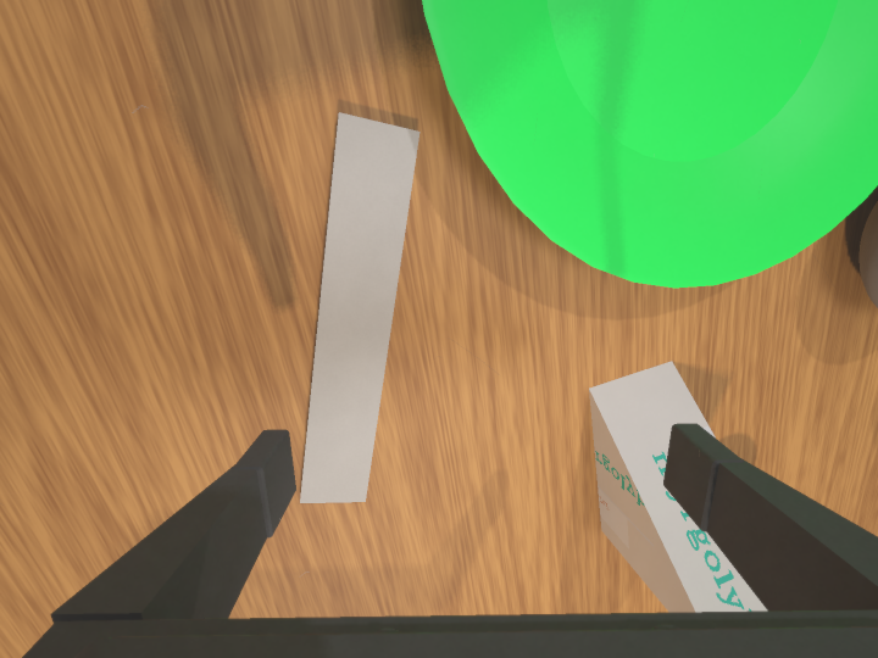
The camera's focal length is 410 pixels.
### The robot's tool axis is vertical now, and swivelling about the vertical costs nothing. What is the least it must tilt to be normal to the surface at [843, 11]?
About 21 deg.

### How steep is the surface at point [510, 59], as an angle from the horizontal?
About 23 deg.

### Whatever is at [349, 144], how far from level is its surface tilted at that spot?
About 0 deg.

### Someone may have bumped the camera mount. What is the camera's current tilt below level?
About 68 deg.

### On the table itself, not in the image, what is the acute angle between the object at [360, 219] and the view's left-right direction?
About 80 deg.

